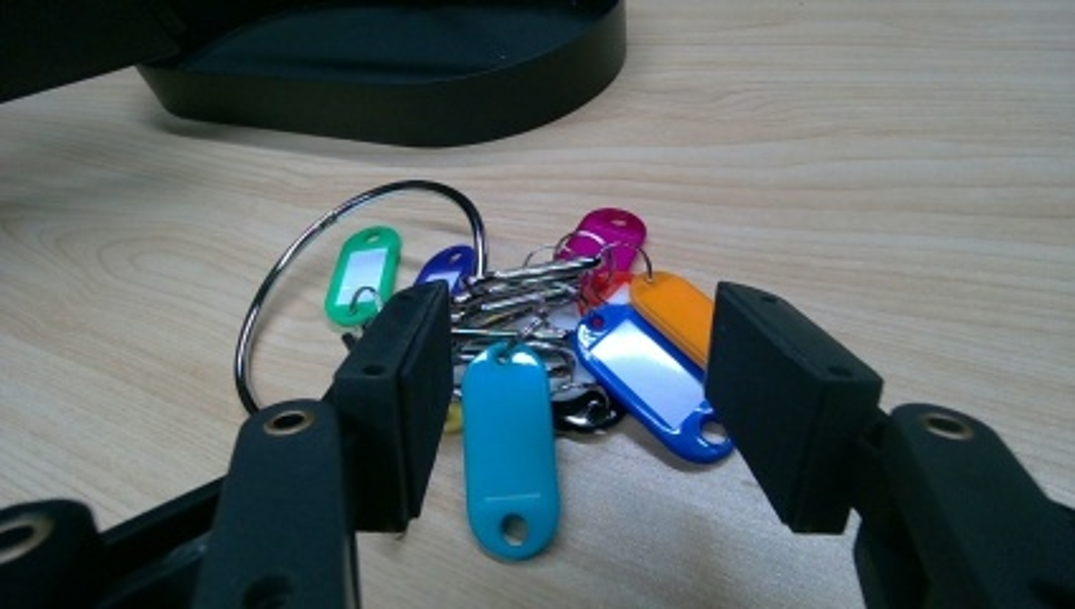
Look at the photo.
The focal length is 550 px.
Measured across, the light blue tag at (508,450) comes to 2 cm.
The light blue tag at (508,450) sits 12 cm from the camera.
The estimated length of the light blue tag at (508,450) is 5 cm.
